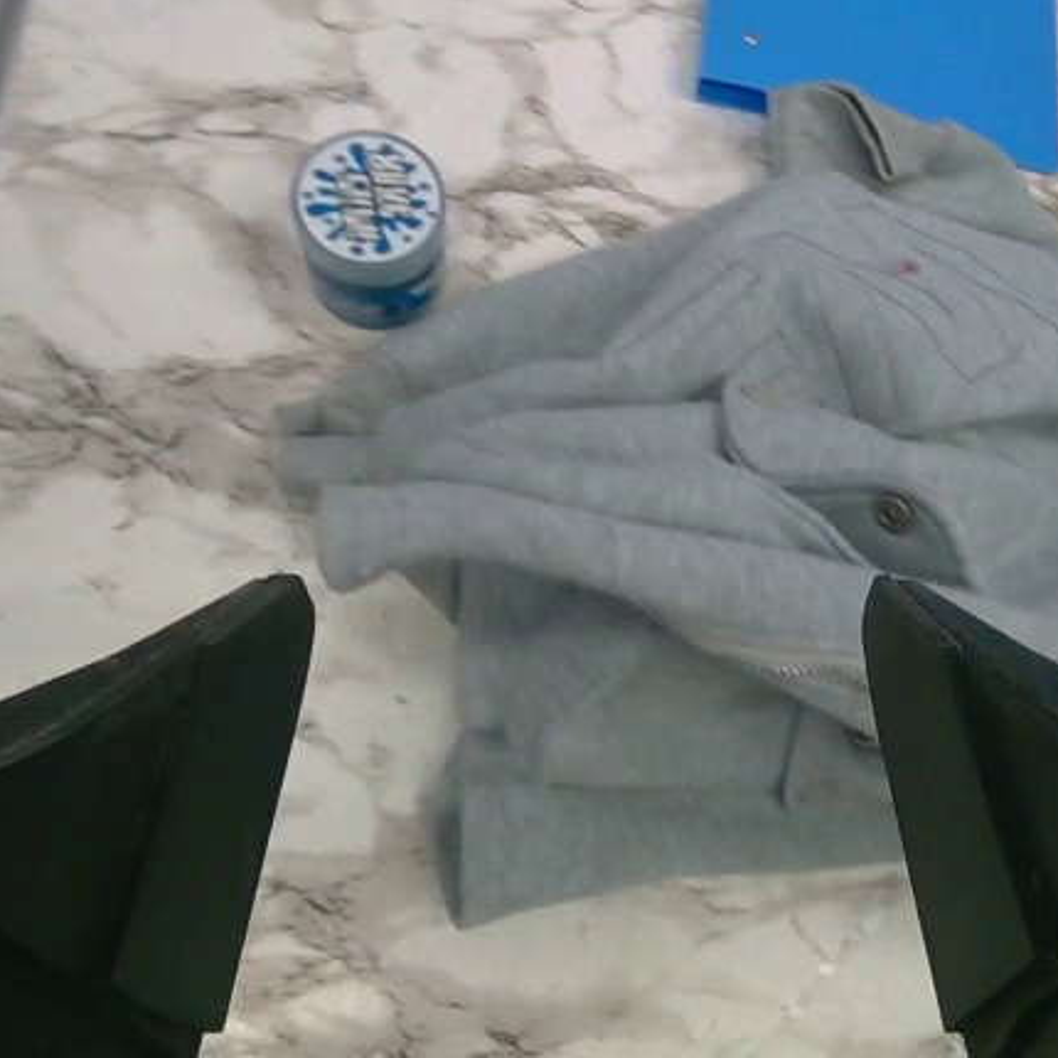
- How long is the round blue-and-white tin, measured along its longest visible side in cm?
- 9 cm
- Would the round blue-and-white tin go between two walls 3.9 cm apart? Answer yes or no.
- No
